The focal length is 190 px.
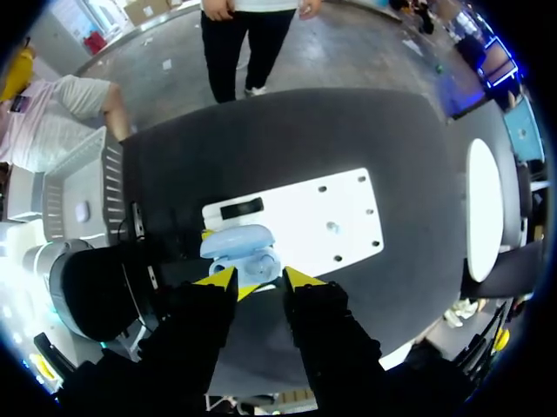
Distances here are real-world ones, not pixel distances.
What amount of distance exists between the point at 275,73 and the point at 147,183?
4.154 feet

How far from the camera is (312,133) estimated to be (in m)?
0.31

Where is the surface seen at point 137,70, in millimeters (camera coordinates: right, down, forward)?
(-1315, -1335, 1129)

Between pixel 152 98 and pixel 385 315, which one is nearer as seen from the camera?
pixel 385 315

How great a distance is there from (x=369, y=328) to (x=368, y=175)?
1.049 feet

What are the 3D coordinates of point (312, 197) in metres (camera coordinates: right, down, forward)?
(0.071, -0.008, 0.292)

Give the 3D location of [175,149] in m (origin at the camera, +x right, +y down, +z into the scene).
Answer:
(-0.169, -0.097, 0.298)

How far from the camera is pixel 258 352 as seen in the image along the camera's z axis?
271 millimetres

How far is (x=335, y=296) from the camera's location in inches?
3.05

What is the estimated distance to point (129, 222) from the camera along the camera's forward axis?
0.963 ft

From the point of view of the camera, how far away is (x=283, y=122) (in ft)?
1.01

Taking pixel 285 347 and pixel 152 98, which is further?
pixel 152 98

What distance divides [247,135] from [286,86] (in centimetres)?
108.2

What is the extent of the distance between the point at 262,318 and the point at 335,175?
27.9 cm

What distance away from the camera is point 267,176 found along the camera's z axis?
29.8 centimetres

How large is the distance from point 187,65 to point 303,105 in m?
1.48

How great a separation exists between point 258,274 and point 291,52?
165.7 centimetres

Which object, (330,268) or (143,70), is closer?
(330,268)

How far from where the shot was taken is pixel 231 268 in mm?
112

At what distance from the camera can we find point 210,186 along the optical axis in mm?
294

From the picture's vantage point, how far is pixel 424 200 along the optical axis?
0.979ft
